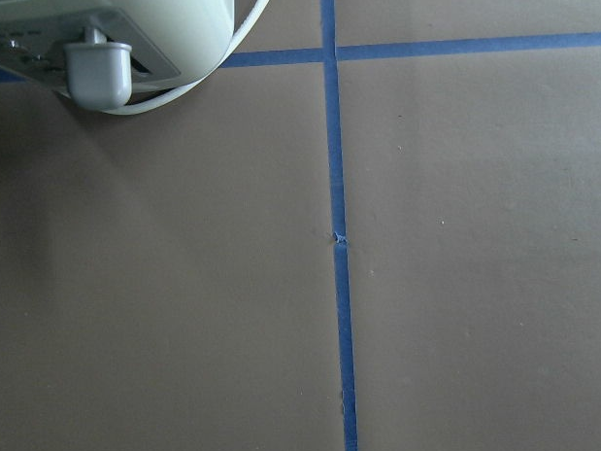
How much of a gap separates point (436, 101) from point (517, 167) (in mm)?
77

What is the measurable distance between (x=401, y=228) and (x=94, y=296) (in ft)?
0.759

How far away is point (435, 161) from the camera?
33.0 cm

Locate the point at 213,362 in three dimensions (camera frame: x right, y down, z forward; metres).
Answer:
(-0.065, 0.102, 0.337)

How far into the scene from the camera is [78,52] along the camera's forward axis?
18.8 centimetres

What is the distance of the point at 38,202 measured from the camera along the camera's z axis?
1.068 feet

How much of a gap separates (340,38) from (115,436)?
33.8 centimetres

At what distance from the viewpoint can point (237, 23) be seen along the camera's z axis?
31.9cm

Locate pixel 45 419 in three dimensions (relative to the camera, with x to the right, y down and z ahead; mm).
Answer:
(-192, 146, 337)

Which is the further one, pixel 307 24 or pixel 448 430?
pixel 448 430

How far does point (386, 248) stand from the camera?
334 millimetres

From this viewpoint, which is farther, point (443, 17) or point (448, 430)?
point (448, 430)

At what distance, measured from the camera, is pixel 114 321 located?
1.093ft

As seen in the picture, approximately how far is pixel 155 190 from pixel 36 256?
0.329ft

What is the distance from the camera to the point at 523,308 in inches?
13.35

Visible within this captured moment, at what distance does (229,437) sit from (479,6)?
14.38 inches

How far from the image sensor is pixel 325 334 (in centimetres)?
33.7

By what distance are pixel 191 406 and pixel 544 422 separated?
26.9cm

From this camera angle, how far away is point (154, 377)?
33.7 centimetres

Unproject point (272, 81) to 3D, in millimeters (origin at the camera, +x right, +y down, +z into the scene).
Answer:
(-20, -103, 324)
